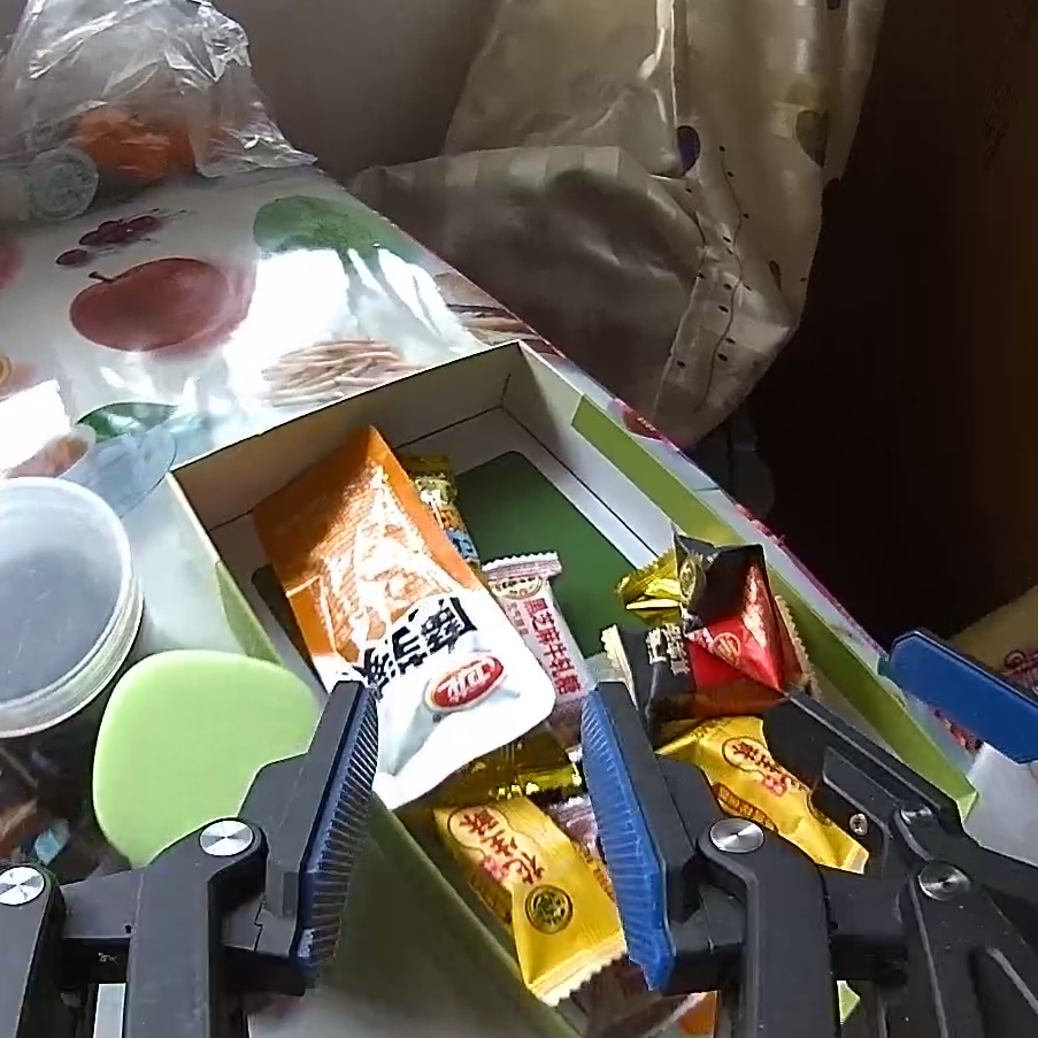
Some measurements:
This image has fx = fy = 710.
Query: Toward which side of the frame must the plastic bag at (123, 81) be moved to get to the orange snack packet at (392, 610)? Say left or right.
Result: Right
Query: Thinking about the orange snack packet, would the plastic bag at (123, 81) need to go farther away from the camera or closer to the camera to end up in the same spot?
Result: Closer
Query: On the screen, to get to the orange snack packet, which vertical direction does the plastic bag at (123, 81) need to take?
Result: Down
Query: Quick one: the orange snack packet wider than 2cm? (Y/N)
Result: Y
